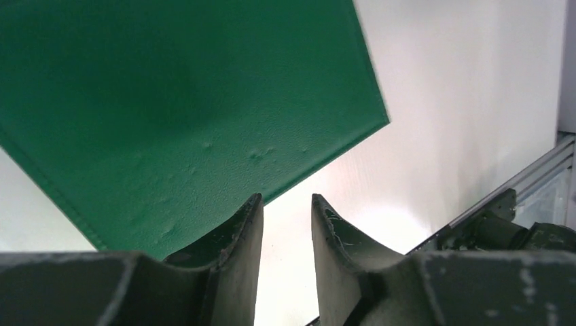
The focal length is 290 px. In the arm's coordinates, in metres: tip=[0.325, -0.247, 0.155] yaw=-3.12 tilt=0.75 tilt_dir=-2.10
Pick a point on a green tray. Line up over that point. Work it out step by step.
Green tray: pixel (183, 102)
Going straight down, the gripper lands at: (249, 170)
Gap right in the image ~ -0.039 m
Gap up in the image ~ 0.047 m
Image right, in the arm's axes = (cos(yaw), sin(yaw)) = (cos(-3.12), sin(-3.12)) = (-1.000, -0.022)
Image up, in the arm's axes = (-sin(yaw), cos(yaw)) = (0.022, -1.000)
Move = gap right * image right + gap up * image up = -0.039 * (-1.000, -0.022) + 0.047 * (0.022, -1.000) = (0.040, -0.046) m
Target = tip + move = (0.325, -0.247) + (0.040, -0.046) = (0.365, -0.293) m
Length of the move = sqrt(0.040**2 + (-0.046)**2) = 0.061 m
Lined up already (within 0.02 m)? 0.061 >= 0.02, so no
